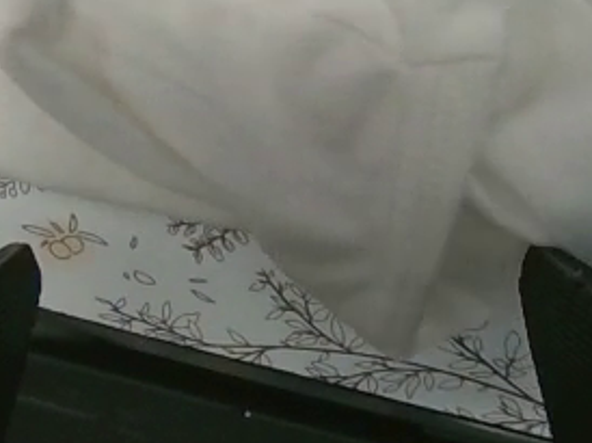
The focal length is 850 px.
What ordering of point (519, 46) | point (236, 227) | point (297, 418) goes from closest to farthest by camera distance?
point (519, 46), point (236, 227), point (297, 418)

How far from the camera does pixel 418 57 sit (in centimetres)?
14.4

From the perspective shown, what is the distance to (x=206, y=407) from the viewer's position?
0.710ft

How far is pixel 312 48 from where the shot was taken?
14.6cm

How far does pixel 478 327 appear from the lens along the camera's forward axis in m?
0.186

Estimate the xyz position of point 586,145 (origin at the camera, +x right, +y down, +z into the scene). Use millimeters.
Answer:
(49, -13, 144)

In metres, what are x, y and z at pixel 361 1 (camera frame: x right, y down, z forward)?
(0.011, -0.038, 0.143)

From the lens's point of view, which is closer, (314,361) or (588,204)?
(588,204)

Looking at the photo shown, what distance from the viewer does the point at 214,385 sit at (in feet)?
0.696

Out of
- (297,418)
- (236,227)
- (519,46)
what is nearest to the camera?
(519,46)

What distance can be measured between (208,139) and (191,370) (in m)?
0.074

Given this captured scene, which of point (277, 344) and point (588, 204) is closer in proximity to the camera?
point (588, 204)

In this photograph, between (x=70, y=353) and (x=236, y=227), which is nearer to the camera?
(x=236, y=227)

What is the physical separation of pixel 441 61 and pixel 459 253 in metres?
0.042

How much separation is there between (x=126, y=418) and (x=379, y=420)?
0.215ft

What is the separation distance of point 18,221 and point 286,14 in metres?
0.086

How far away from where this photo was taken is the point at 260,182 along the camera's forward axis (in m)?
0.162

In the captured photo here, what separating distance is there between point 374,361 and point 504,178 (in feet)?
0.208

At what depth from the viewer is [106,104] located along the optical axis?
0.532 feet

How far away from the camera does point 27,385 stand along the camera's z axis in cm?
22.4

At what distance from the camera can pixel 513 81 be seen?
0.144 metres

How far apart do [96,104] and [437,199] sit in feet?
0.221

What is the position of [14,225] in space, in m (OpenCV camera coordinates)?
(-0.064, 0.001, 0.193)
